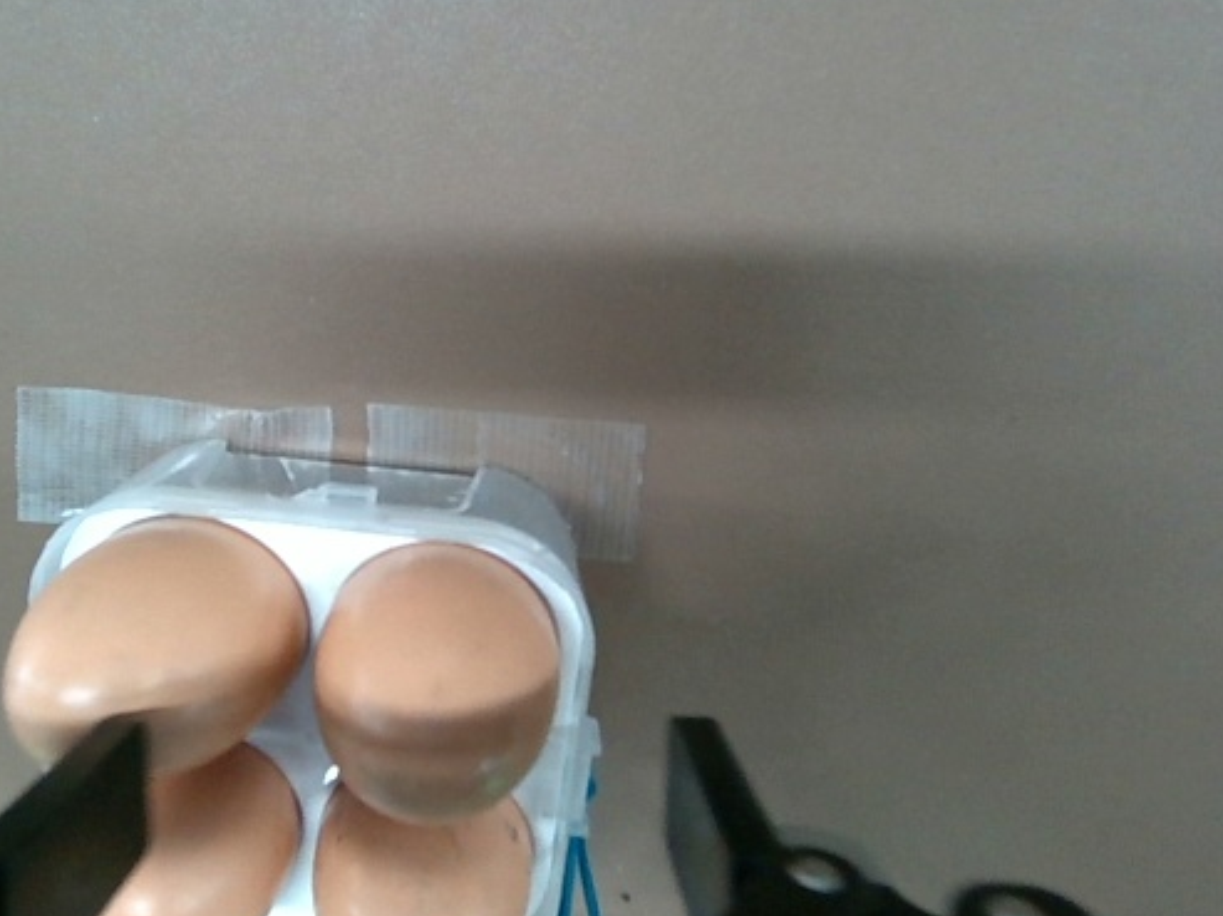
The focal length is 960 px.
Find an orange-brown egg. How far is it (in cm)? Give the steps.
Position in the image: (415, 899)
Edges: (316, 884), (526, 899)
Size in the image = sqrt((526 - 316)^2 + (899 - 884)^2) = 211 px
Real size: about 3.8 cm
Depth = focal length * real size / size in the image = 960 * 3.8 / 211 = 17.3 cm
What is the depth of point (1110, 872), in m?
0.218
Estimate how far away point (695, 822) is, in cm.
12.5
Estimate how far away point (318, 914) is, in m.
0.171
